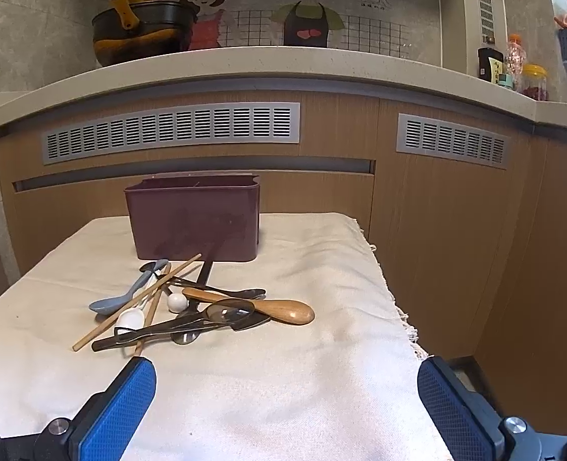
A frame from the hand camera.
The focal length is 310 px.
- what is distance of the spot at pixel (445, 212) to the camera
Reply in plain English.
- Looking through the camera, the spot at pixel (445, 212) is about 0.618 meters away.
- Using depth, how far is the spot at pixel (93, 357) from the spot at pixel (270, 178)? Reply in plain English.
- The straight-line distance between the spot at pixel (93, 357) and the spot at pixel (270, 178) is 0.451 meters.
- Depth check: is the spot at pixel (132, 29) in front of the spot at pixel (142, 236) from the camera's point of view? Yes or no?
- No.
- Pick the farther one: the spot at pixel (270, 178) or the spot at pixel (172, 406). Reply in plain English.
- Given the spot at pixel (270, 178) and the spot at pixel (172, 406), the farther one from the lens is the spot at pixel (270, 178).
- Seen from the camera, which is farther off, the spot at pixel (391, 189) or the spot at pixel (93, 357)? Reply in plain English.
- Of the spot at pixel (391, 189) and the spot at pixel (93, 357), the one with the larger depth is the spot at pixel (391, 189).
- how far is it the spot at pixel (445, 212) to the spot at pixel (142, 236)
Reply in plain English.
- Measured in 3D, the distance from the spot at pixel (445, 212) to the spot at pixel (142, 236) is 0.594 meters.
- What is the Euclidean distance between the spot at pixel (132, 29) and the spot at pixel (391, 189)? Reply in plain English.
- The vector from the spot at pixel (132, 29) to the spot at pixel (391, 189) has a length of 0.734 meters.
